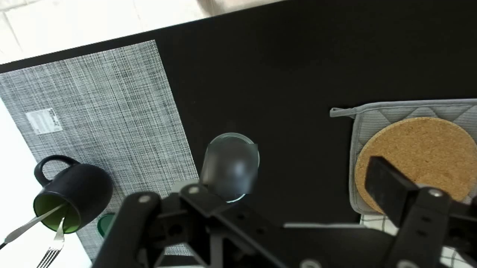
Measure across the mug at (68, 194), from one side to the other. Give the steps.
True size ≈ 10.9 cm
Opposite edges: (60, 221), (79, 163)
Size in pixels = sqrt((79 - 60)^2 + (221 - 163)^2) = 61 px
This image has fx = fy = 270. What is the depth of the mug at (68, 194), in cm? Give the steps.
Depth = focal length * true size / size in pixels = 270 * 10.9 / 61 = 48.2 cm
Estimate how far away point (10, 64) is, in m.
0.48
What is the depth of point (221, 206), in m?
0.10
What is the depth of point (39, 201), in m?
0.46
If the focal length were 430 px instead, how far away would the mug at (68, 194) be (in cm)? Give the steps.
Depth = focal length * true size / size in pixels = 430 * 10.9 / 61 = 76.8 cm
